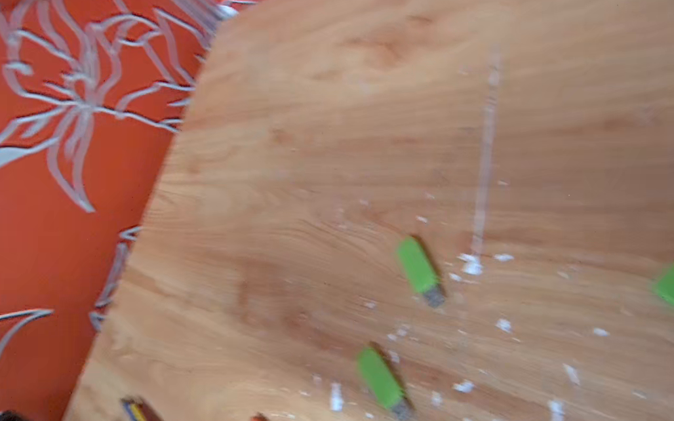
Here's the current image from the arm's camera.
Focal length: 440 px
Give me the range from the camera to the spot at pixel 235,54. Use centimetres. 71.2 cm
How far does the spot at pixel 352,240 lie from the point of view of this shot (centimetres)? 39.9 cm
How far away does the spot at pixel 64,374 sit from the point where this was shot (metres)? 0.651 m
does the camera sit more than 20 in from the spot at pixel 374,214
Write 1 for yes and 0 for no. 0
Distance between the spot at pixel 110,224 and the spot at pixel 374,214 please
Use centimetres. 52.3 cm
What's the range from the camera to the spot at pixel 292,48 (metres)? 0.599 m
